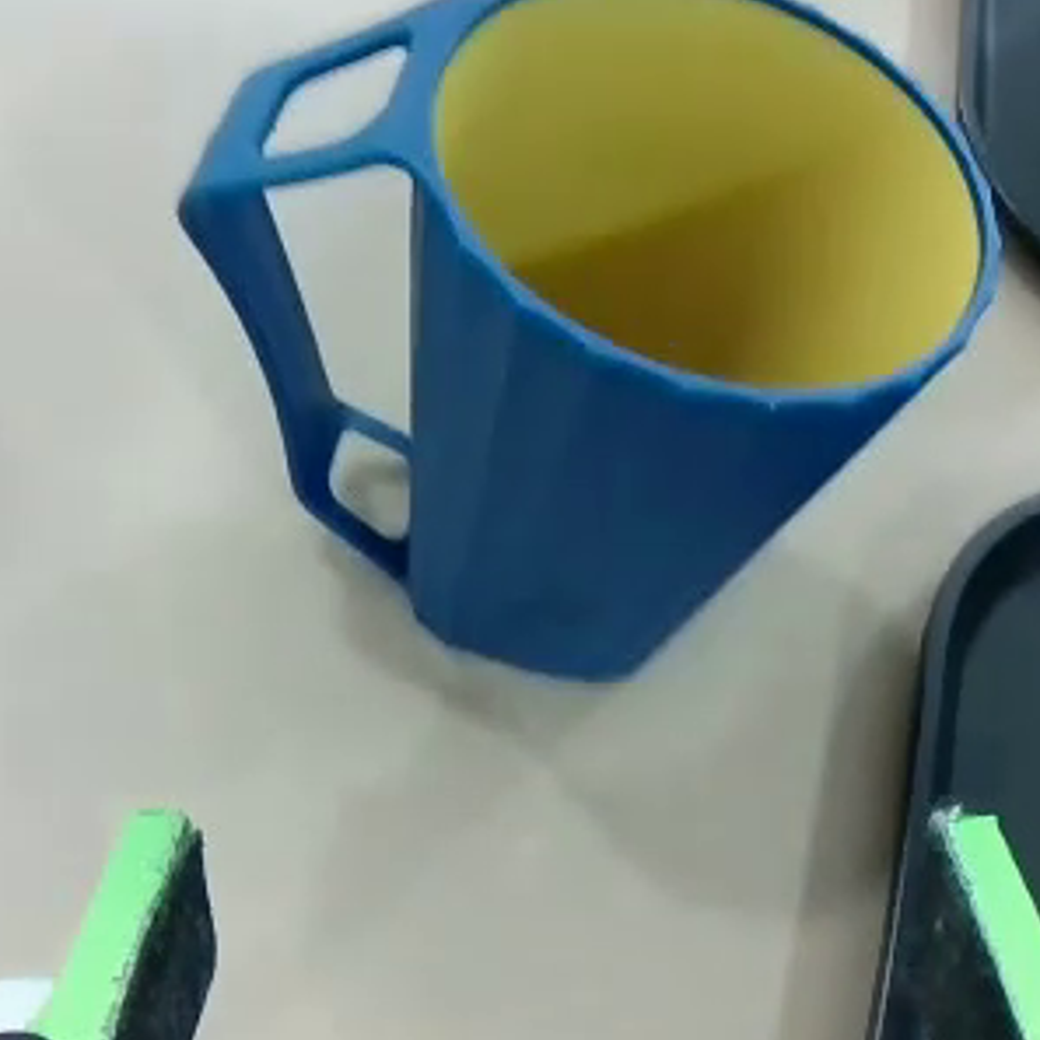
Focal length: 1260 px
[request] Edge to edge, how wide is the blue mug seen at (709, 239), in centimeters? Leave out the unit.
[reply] 8.9
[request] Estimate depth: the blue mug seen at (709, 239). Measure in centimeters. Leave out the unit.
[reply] 21.4
